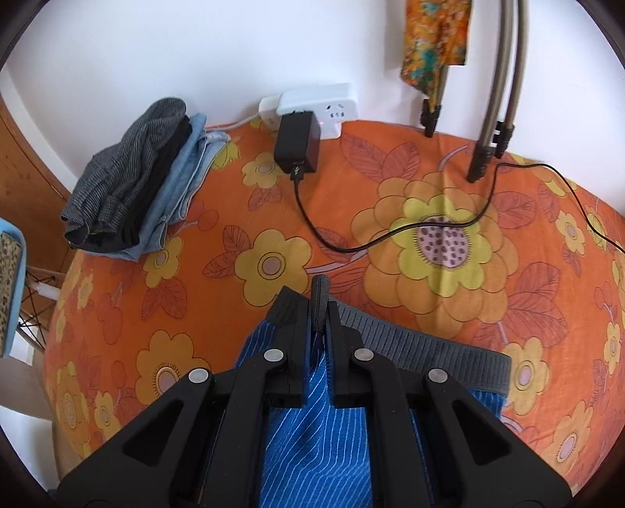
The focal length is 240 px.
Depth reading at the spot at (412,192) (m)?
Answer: The range from the camera to the spot at (412,192) is 0.227 meters.
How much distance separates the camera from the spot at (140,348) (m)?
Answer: Along the camera's viewing axis, the spot at (140,348) is 0.190 meters out.
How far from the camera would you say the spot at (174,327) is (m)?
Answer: From the lens, the spot at (174,327) is about 0.198 meters away.
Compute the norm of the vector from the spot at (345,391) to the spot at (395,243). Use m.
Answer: The vector from the spot at (345,391) to the spot at (395,243) has a length of 0.160 meters.
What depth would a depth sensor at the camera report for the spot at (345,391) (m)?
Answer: The spot at (345,391) has a depth from the camera of 0.064 meters.
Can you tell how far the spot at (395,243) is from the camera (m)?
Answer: Measured from the camera, the spot at (395,243) is 0.204 meters away.
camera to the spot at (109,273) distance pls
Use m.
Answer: Along the camera's viewing axis, the spot at (109,273) is 0.252 meters out.
